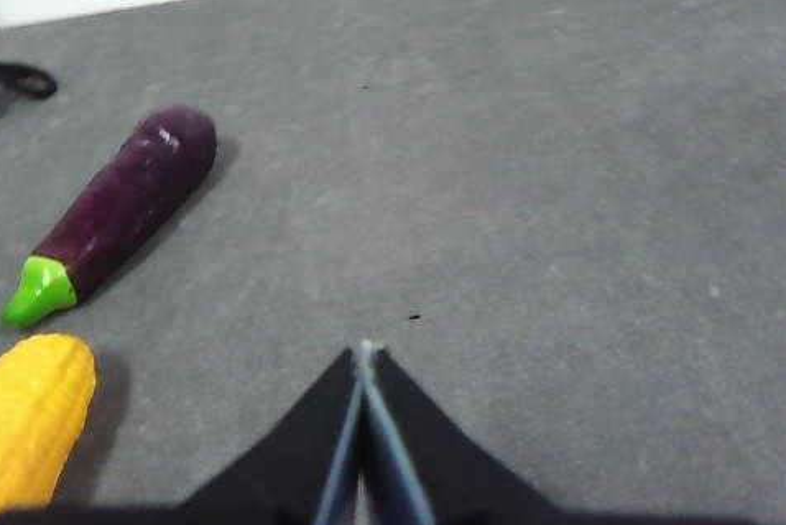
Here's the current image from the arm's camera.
If the image is split into two equal columns numbered 0 and 1 from the left, which holds the eggplant at (161,165), column 1 or column 0?
1) column 1
2) column 0
Answer: 2
Suppose you trimmed away the left half of the picture. Would most of the eggplant at (161,165) remain?
1) no
2) yes
Answer: 1
